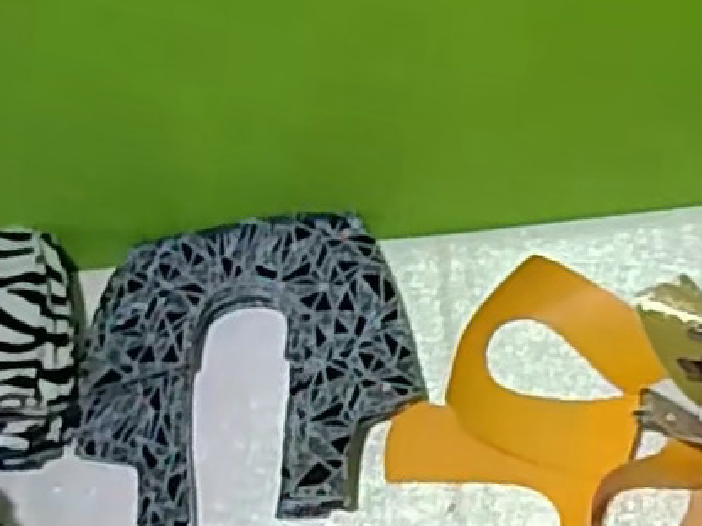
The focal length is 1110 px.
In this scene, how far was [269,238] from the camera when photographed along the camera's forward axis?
69.4 centimetres

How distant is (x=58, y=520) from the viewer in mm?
659

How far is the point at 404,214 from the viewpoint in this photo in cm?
71.2

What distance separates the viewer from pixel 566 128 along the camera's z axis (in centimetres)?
64.3

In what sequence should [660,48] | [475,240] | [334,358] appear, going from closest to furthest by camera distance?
[660,48], [334,358], [475,240]

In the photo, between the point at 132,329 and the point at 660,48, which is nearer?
the point at 660,48

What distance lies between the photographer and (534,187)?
2.264 feet

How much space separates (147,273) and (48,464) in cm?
12.6

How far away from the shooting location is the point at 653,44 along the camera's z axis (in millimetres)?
585

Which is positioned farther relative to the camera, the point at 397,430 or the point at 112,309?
the point at 112,309

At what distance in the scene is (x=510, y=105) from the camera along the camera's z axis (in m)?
0.623

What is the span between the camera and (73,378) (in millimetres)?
675

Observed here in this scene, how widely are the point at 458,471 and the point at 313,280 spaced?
0.146 meters

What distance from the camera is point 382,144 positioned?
0.664 meters

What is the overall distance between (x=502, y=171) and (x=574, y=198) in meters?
0.056

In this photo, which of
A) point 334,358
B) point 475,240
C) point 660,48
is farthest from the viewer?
point 475,240

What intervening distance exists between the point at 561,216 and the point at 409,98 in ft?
0.484

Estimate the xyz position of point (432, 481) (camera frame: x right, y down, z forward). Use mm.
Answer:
(47, 123, 625)

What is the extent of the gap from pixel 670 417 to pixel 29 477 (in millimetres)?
370

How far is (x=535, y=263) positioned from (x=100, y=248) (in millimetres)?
290

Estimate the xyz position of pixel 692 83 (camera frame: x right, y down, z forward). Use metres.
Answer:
(0.191, -0.101, 0.603)

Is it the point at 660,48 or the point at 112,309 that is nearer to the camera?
the point at 660,48

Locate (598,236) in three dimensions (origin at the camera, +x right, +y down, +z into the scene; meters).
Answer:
(0.158, -0.017, 0.693)
